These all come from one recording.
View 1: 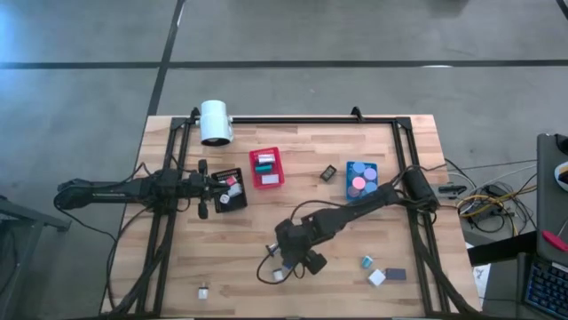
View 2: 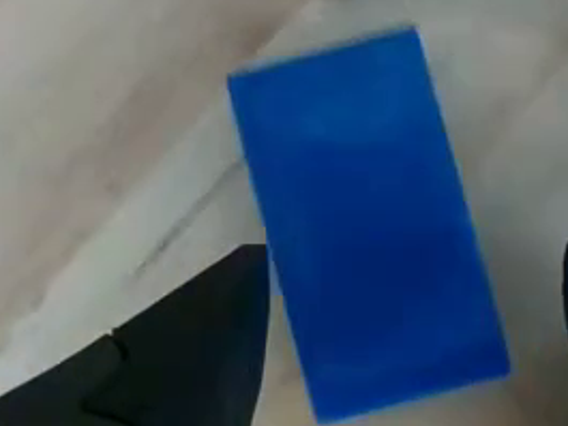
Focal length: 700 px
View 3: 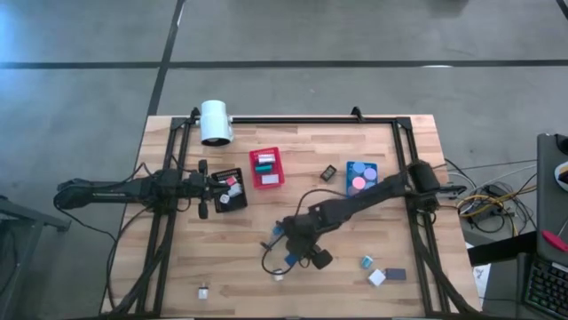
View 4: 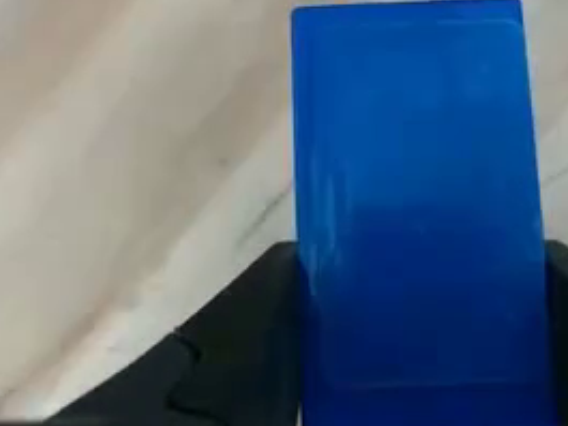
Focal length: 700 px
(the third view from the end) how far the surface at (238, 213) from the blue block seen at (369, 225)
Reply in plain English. distance from the surface at (238, 213) to the blue block seen at (369, 225) is roughly 1.1in
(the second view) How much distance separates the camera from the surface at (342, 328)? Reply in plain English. The surface at (342, 328) is at a depth of 4.7in.
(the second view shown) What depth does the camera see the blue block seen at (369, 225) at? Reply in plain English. The blue block seen at (369, 225) sits 4.7in from the camera.
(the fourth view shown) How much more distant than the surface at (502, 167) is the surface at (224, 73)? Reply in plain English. Relative to the camera, the surface at (224, 73) is deeper than the surface at (502, 167) by 2.5in.
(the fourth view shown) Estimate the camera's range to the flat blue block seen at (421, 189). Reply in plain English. From the lens, the flat blue block seen at (421, 189) is about 3.5in away.
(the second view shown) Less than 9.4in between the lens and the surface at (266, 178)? yes
